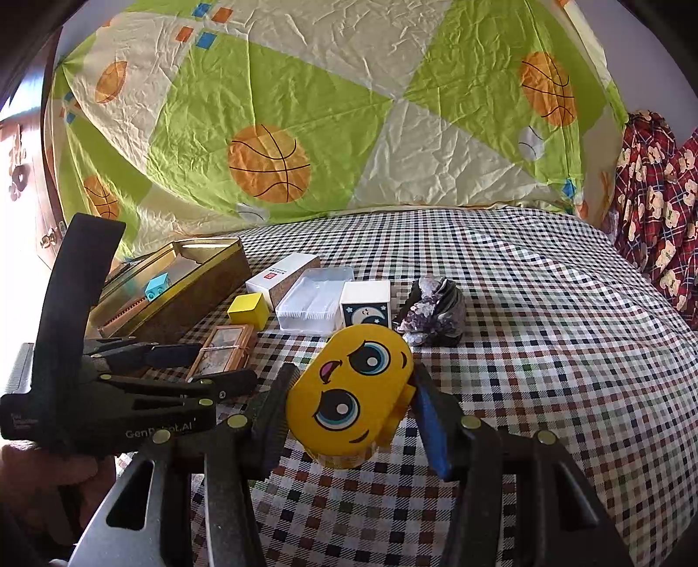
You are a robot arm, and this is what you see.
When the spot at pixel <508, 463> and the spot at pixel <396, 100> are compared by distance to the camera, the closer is the spot at pixel <508, 463>.
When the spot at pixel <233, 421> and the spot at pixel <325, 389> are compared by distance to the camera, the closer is the spot at pixel <233, 421>.
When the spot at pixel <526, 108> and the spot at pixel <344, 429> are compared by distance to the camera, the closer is the spot at pixel <344, 429>.
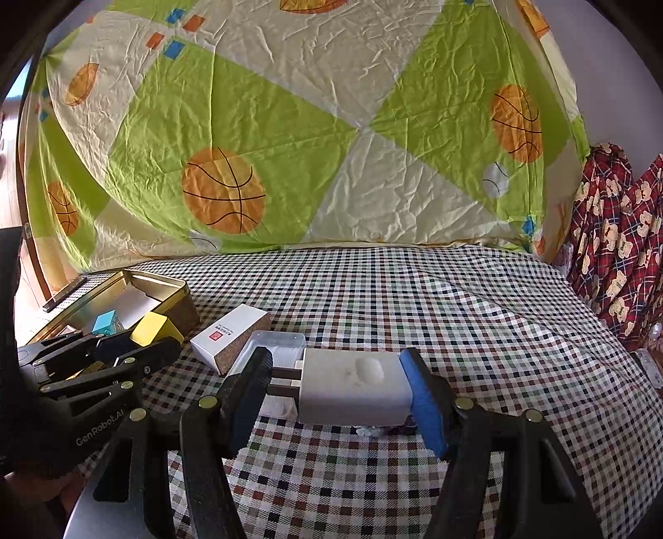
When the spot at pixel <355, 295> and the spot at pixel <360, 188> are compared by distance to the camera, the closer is the spot at pixel <355, 295>.
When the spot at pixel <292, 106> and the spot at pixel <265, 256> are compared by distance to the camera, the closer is the spot at pixel <292, 106>.
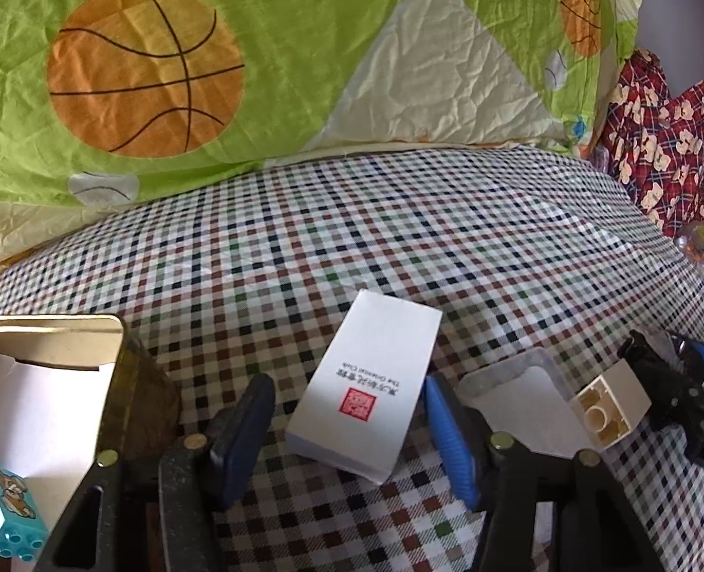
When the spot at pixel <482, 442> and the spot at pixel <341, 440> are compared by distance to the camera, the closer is the spot at pixel <482, 442>.
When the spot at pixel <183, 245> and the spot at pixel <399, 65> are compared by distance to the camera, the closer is the spot at pixel <183, 245>.
